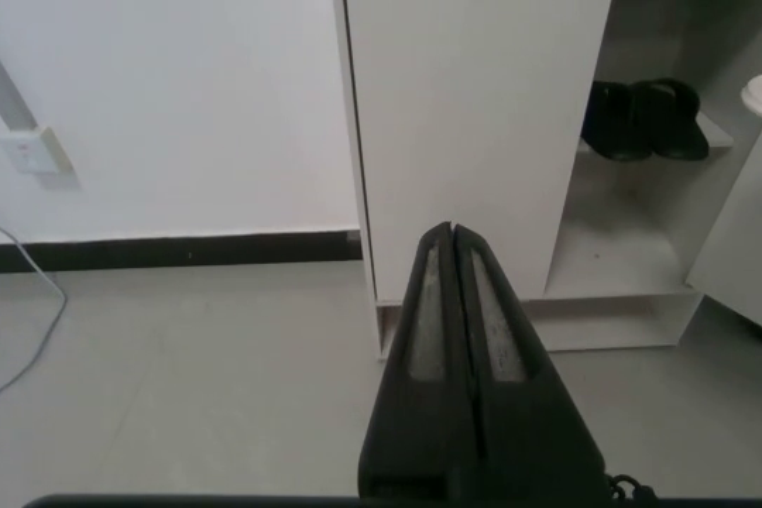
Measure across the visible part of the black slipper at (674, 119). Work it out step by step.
Real span ≈ 9.5 cm
Edges: (638, 127), (696, 115)
Span in the image = √((696 - 638)² + (127 - 115)²) = 59 px
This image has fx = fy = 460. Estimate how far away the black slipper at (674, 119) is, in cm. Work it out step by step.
Depth = focal length × real span / span in the image = 460 × 9.5 / 59 = 74.1 cm
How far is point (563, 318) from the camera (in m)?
0.929
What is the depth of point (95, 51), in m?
0.794
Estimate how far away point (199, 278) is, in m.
1.063
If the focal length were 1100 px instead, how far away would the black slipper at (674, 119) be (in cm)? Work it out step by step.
Depth = focal length × real span / span in the image = 1100 × 9.5 / 59 = 177.1 cm
